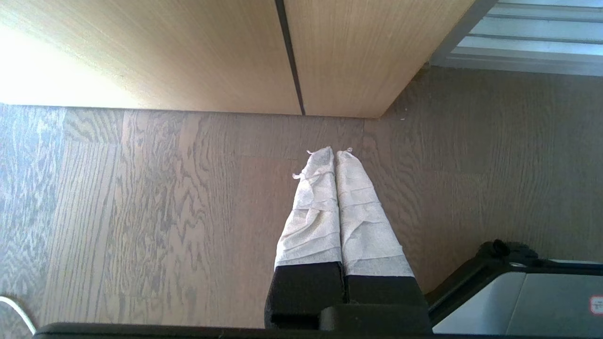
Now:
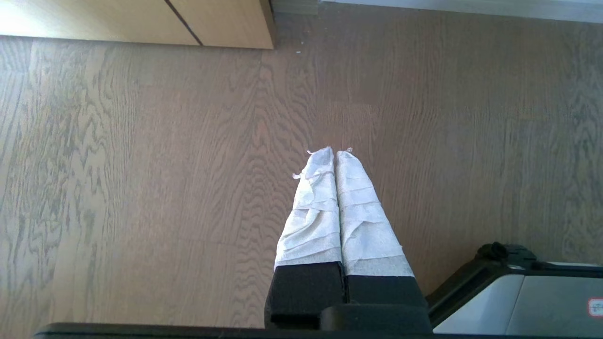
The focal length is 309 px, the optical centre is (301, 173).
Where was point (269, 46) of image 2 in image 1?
[379, 114]
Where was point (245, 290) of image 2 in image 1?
out of view
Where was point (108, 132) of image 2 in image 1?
[206, 206]
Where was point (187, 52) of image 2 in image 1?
[285, 121]
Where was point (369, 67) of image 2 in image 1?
[476, 133]
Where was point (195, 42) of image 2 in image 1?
[298, 112]
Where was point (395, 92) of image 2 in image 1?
[505, 159]
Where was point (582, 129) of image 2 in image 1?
out of view
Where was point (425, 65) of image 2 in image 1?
[534, 131]
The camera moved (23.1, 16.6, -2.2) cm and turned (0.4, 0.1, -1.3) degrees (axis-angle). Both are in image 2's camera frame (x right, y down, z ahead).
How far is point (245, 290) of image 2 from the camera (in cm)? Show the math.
Same point in image 1: out of view, so can't triangulate
Estimated depth ≈ 66.4 cm
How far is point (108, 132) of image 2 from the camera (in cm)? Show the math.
Same point in image 1: (206, 206)
Lens distortion: small
Without the rotation = (206, 206) rotated by (-0.4, -0.1, 1.3) degrees = (205, 206)
Parallax in x = 205 − 108 = 97 px
Pixels from centre = 205 − 301 = -96 px
Depth = (focal length × move right − pixels from centre × move ahead) ÷ parallax = (309 × 23.1 − (-96) × (-2.2)) ÷ 97 = (7137.9 − 211.2) ÷ 97 = 6926.7 ÷ 97 = 71.4 cm
